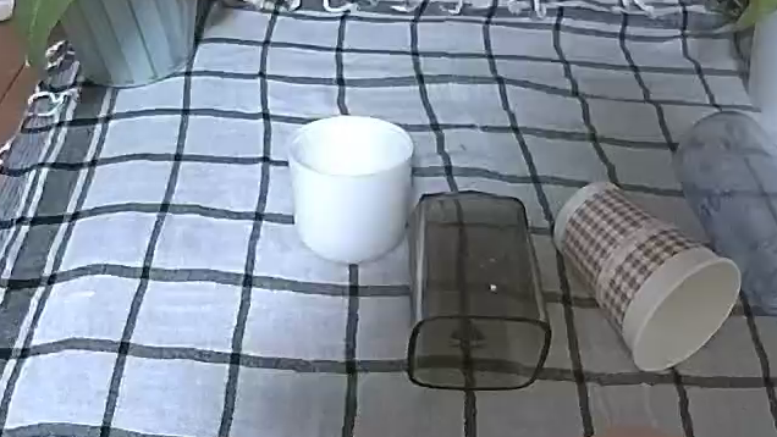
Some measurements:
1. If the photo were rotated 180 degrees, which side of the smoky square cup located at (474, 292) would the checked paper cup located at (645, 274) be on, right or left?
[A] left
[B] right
A
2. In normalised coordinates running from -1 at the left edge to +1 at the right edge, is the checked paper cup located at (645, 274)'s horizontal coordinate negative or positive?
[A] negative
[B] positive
B
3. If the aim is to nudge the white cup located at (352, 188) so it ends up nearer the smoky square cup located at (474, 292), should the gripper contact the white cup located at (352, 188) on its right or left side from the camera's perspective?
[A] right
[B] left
B
